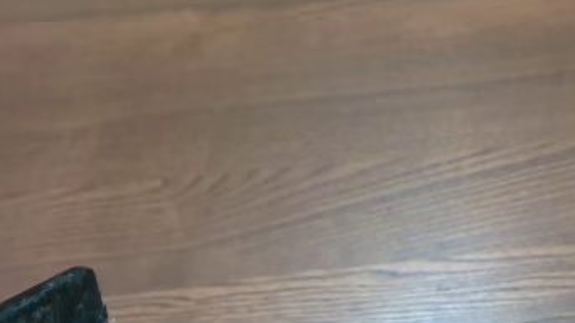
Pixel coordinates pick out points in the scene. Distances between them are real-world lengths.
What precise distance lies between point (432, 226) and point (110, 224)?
334 mm

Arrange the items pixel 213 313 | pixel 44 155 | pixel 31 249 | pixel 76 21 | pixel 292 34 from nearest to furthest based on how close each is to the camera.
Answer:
pixel 213 313 < pixel 31 249 < pixel 44 155 < pixel 292 34 < pixel 76 21

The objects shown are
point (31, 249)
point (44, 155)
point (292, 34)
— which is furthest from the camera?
point (292, 34)

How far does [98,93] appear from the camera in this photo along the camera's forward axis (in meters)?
0.696

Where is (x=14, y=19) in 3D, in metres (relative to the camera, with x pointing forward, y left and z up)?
(0.771, 0.355, 0.190)

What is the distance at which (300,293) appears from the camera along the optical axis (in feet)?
1.802

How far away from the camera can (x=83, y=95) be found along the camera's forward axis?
696 millimetres

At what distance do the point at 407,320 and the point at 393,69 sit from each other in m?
0.302

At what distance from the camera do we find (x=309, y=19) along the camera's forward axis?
72.2cm

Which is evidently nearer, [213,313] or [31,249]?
[213,313]

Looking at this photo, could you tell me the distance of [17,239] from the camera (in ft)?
2.015

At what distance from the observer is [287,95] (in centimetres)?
66.6

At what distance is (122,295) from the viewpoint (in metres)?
0.572

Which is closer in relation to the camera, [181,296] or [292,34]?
[181,296]

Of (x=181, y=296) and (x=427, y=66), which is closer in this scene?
(x=181, y=296)

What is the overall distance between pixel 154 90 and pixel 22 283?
0.246 metres

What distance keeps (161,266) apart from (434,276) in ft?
0.888

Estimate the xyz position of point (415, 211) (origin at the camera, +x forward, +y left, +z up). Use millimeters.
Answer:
(576, -136, -53)

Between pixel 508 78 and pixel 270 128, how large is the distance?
0.979 ft

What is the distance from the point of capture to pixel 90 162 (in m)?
0.650

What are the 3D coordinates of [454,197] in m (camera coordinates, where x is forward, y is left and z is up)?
(0.578, -0.180, -0.040)

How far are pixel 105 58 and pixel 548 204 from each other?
0.560 metres

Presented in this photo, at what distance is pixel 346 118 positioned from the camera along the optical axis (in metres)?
0.640
